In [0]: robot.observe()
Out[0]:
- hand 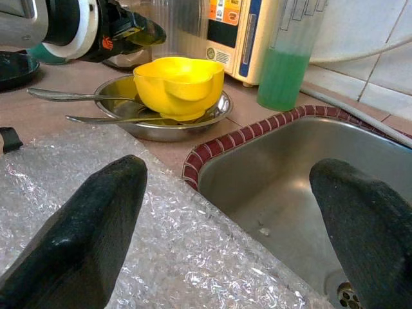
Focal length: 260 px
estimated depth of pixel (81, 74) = 17 in
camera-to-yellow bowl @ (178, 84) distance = 10 in
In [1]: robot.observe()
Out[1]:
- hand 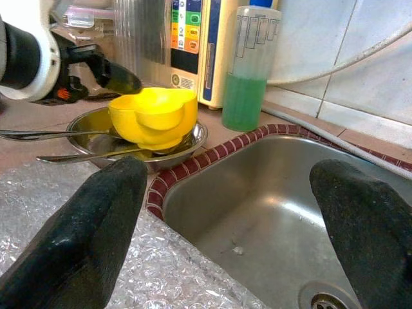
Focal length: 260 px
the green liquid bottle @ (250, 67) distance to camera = 14 in
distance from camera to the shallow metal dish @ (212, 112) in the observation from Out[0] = 13 in
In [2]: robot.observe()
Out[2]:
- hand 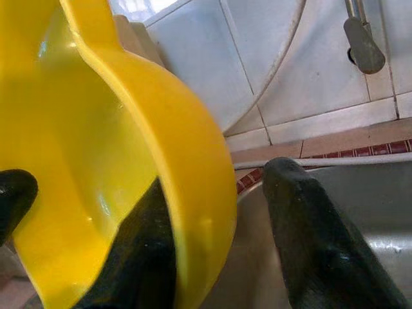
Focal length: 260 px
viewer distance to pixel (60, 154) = 5 in
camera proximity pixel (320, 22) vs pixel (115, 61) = Pixel (115, 61)
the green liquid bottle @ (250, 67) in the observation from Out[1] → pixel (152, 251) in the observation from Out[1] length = 11 in
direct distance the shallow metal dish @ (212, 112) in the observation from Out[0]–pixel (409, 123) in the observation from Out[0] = 13 in
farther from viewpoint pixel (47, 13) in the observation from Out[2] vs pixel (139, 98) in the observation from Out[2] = Pixel (47, 13) in the observation from Out[2]
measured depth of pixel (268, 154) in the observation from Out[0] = 15 in
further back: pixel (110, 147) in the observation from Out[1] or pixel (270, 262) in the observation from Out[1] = Pixel (270, 262) in the observation from Out[1]
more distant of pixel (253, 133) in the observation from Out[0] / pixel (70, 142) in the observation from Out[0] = Pixel (253, 133) in the observation from Out[0]
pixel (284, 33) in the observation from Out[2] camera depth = 15 in
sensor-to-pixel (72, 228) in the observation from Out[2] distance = 5 in
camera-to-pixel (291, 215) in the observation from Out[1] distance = 18 in
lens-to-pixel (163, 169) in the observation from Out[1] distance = 11 in
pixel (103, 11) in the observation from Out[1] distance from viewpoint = 16 in
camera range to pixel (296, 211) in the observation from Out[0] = 17 in
